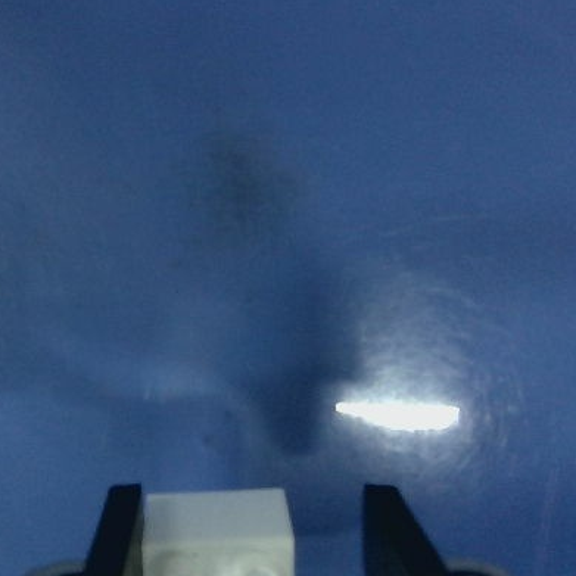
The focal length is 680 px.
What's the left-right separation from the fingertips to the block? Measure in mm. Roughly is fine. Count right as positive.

-9

